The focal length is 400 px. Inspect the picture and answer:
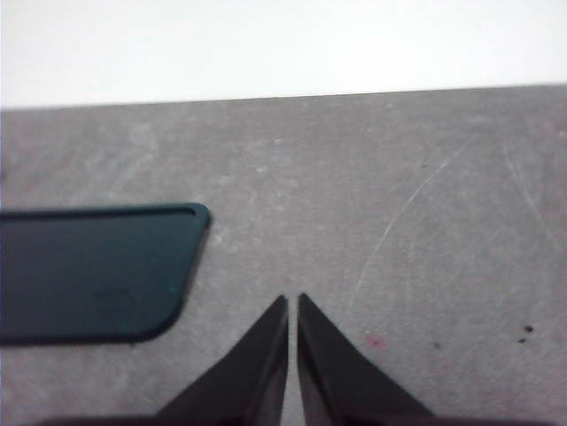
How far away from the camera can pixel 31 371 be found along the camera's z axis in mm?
249

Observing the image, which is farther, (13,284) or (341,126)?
(341,126)

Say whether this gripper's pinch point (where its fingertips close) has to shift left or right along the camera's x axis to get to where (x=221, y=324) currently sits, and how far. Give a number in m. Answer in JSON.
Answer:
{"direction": "left", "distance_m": 0.048}

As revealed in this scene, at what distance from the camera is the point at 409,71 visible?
0.660 m

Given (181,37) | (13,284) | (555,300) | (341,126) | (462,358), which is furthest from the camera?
(181,37)

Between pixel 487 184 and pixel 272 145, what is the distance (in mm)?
257

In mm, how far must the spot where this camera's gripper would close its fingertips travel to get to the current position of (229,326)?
161

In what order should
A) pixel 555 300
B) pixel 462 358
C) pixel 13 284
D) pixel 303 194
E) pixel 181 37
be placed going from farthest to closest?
pixel 181 37
pixel 303 194
pixel 13 284
pixel 555 300
pixel 462 358

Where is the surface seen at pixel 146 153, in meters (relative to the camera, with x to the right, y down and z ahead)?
(-0.186, -0.075, 0.519)

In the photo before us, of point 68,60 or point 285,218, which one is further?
point 68,60

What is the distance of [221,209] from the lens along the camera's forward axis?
0.398 metres

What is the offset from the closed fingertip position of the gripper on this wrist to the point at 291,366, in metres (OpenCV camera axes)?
(0.000, 0.064, 0.119)

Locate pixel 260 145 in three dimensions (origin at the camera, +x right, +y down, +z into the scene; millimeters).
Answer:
(-39, -88, 525)

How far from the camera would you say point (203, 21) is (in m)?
0.626

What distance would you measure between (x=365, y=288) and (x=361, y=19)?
0.486 metres

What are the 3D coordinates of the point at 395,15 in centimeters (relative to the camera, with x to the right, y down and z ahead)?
(16.2, -30.2, 61.8)

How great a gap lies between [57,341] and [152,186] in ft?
0.699

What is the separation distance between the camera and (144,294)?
0.296m

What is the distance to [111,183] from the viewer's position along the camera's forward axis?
45.6cm

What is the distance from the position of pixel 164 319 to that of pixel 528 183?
0.367 metres

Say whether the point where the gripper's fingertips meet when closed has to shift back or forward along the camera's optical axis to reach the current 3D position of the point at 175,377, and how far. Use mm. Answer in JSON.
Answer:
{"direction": "forward", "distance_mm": 117}

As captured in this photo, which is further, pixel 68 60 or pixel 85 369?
pixel 68 60

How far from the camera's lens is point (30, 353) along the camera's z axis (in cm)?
26.1

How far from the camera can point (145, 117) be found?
637 mm

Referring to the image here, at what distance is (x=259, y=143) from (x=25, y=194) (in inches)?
10.86

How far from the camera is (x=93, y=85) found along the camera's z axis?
26.76 inches

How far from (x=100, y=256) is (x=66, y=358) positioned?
0.325 ft
